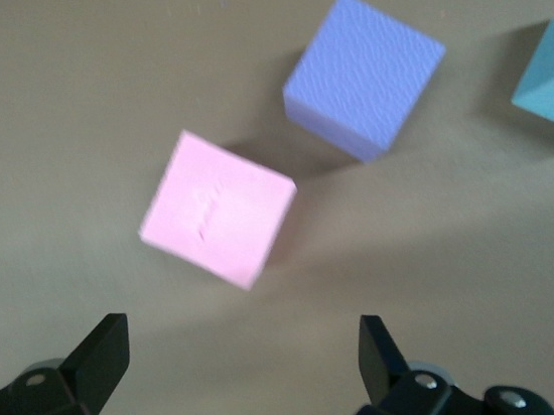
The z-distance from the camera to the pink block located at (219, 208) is 19.9 cm.
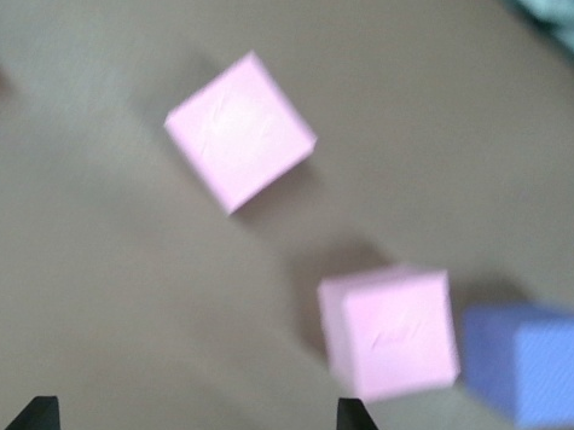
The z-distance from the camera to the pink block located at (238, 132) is 25.6 cm.
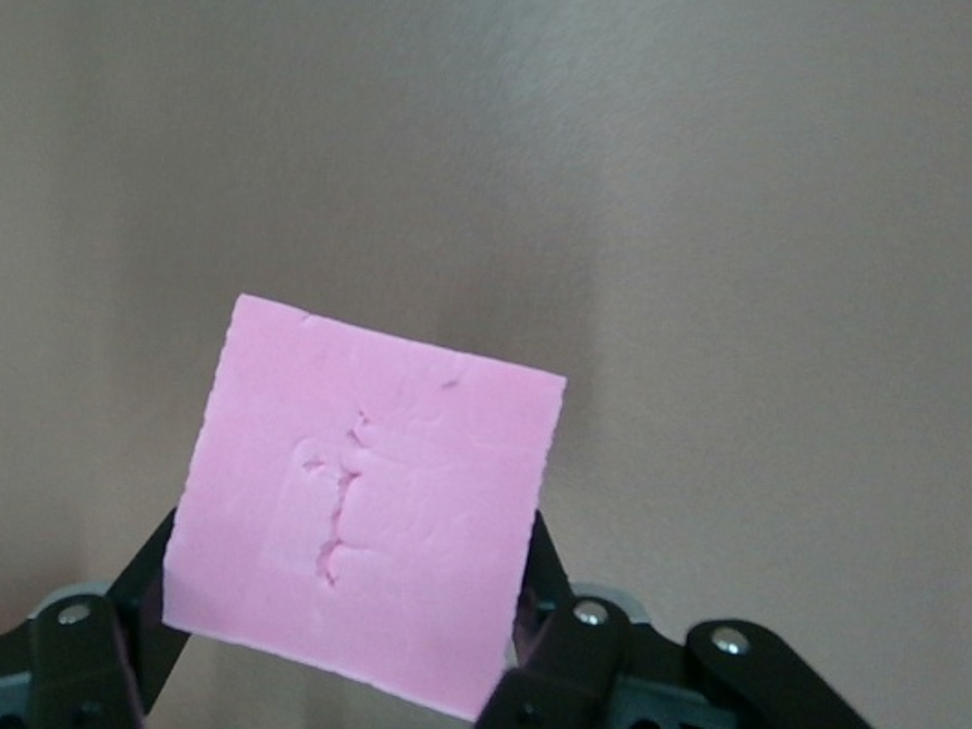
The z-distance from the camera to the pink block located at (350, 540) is 12.2 cm.
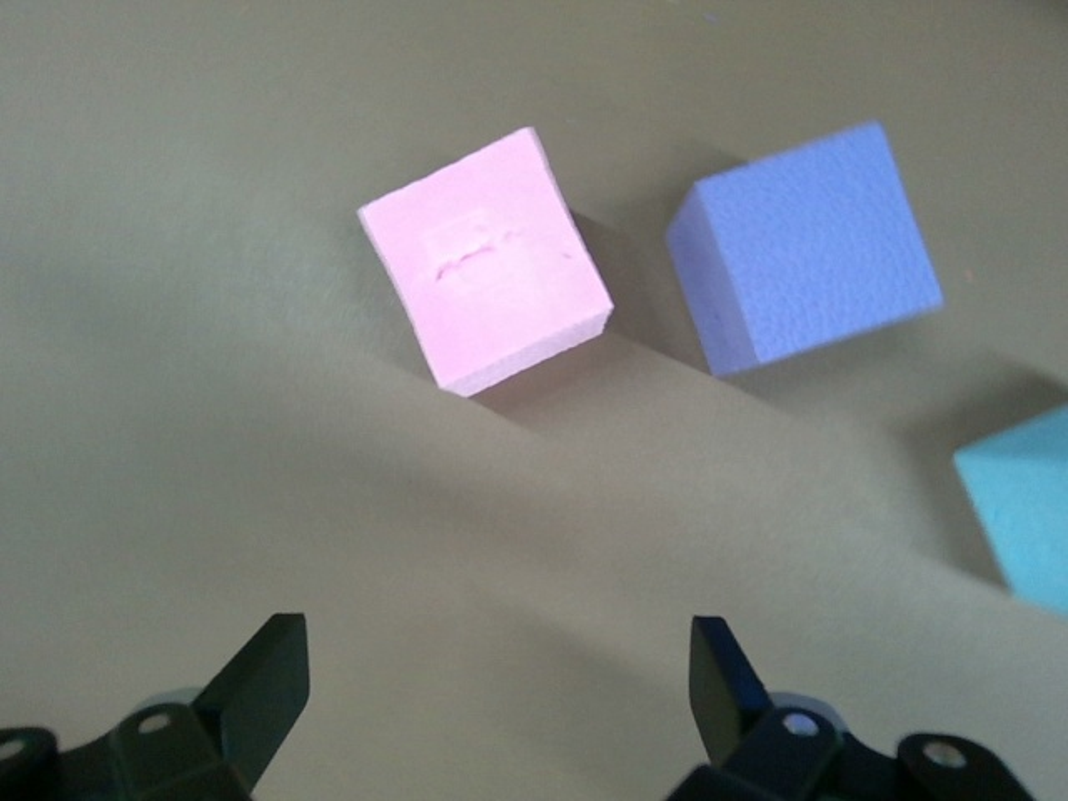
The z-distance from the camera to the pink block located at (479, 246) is 20.1 cm.
